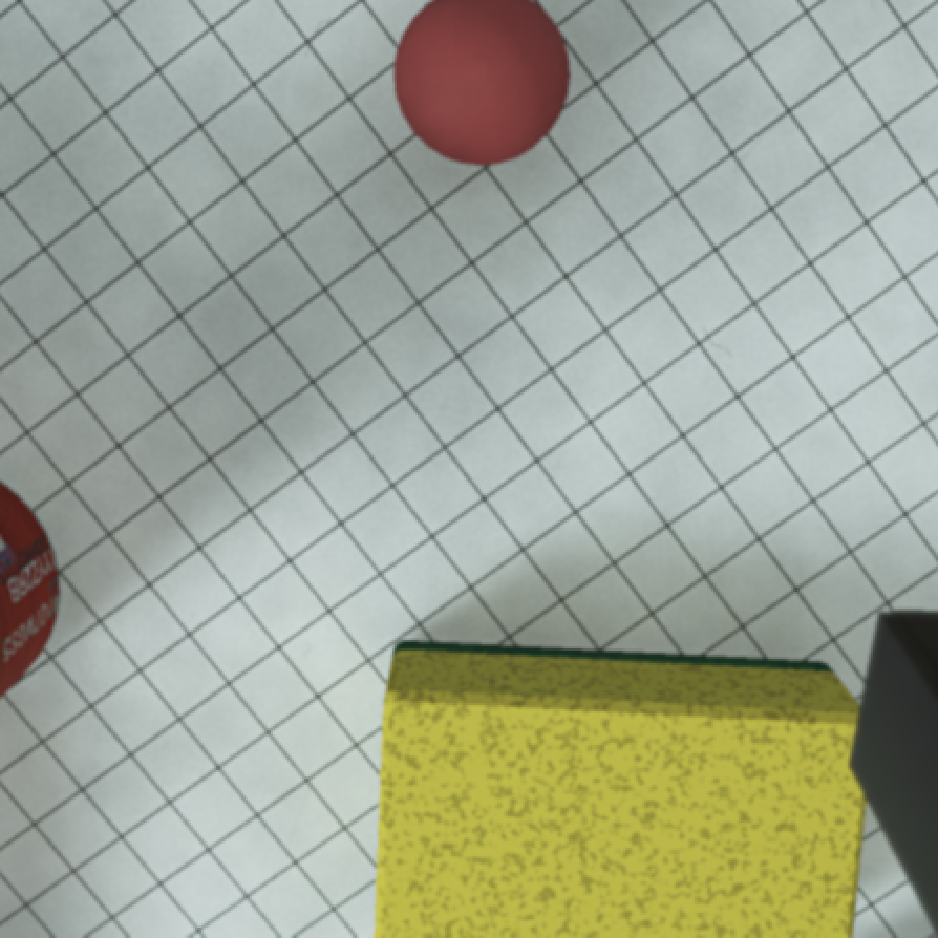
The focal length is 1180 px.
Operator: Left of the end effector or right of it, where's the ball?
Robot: Right.
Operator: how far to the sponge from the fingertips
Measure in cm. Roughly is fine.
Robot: 19 cm.
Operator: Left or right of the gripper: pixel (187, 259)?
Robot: Left.
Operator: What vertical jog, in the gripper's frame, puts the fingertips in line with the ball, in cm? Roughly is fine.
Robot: Up 3 cm.
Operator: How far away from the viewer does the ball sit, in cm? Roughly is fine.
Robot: 25 cm.
